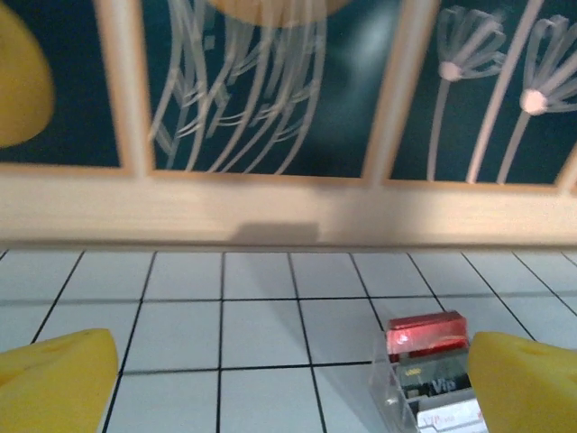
What's the camera depth reading for the surface at (327, 327) in cm? Digits only. 44.2
Between the surface at (332, 367) and the surface at (264, 283), which is further from where the shot was taken? surface at (264, 283)
In this image, which is closer: the surface at (176, 280) or the surface at (116, 29)? surface at (116, 29)
Which is closer to the camera if you compare the surface at (421, 224) and the surface at (227, 29)? surface at (227, 29)
For the log: distance between the surface at (327, 327) and the surface at (116, 29) in cm? Digits only. 43.2
